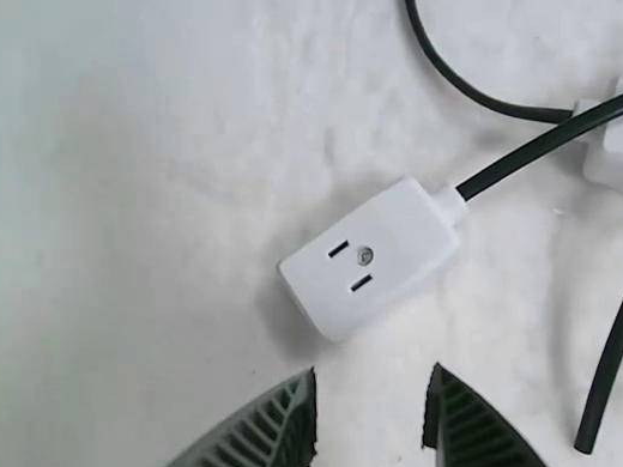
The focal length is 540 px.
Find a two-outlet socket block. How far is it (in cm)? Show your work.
Location: (397, 238)
Edges: (349, 214), (406, 293)
Span in the image = sqrt((406 - 349)^2 + (293 - 214)^2) = 97 px
Actual span: about 2.5 cm
Depth = focal length * actual span / span in the image = 540 * 2.5 / 97 = 13.9 cm
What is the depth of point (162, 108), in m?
0.165
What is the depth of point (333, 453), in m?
0.152
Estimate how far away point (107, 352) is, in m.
0.163
